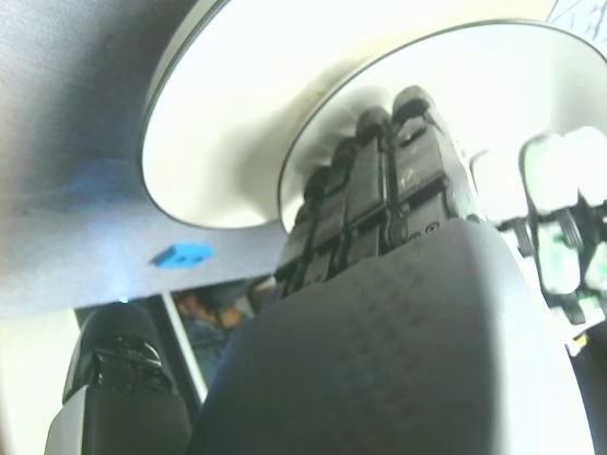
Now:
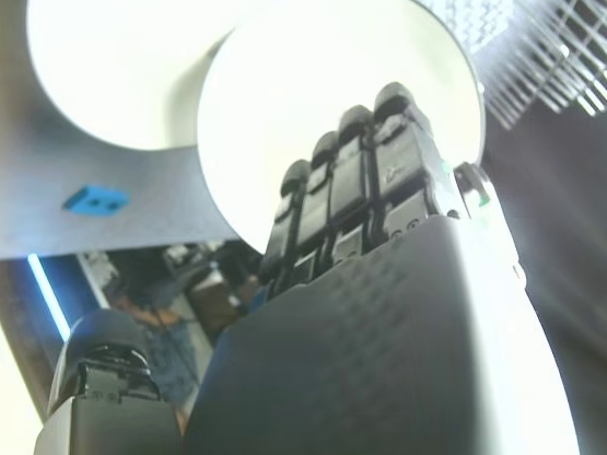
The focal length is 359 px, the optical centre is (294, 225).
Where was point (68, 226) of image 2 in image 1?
[153, 276]
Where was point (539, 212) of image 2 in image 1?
out of view
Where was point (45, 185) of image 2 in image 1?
[134, 249]
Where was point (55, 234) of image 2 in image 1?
[140, 283]
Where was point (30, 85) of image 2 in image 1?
[125, 174]
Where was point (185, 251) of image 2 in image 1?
hidden
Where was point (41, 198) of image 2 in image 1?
[129, 259]
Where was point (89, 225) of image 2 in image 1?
[172, 273]
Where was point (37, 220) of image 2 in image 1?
[125, 275]
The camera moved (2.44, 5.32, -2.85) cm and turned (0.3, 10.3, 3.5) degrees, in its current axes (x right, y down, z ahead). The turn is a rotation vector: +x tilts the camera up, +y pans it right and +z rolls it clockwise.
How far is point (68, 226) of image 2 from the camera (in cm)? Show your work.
In image 1: (153, 276)
Lens distortion: small
Without the rotation = (153, 276) rotated by (-0.3, -10.3, -3.5) degrees = (76, 294)
Disparity in y = 294 - 226 = 68 px
Pixels from centre = 294 - 225 = 69 px
Depth = (focal length * move down - pixels from centre * move ahead) / disparity = (359 * 5.32 - 69 * (-2.85)) / 68 = (1909.88 - (-196.65)) / 68 = 2106.53 / 68 = 31.0 cm
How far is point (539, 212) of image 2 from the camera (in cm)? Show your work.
In image 1: out of view, so can't triangulate
Depth by eye ≈ 84.4 cm
